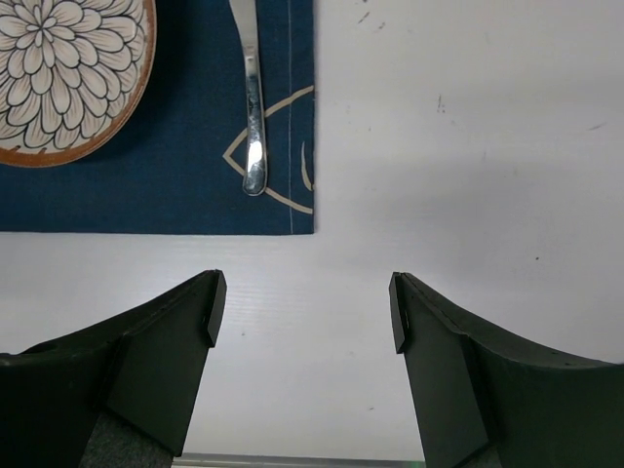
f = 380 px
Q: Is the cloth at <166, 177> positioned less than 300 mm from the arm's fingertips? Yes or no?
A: yes
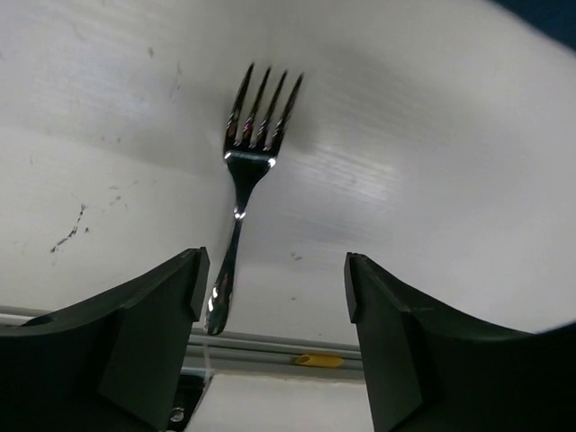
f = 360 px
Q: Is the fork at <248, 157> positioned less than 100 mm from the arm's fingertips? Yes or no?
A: yes
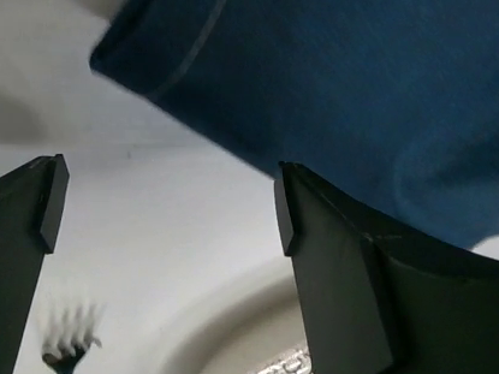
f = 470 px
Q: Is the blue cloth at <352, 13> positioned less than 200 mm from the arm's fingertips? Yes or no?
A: yes
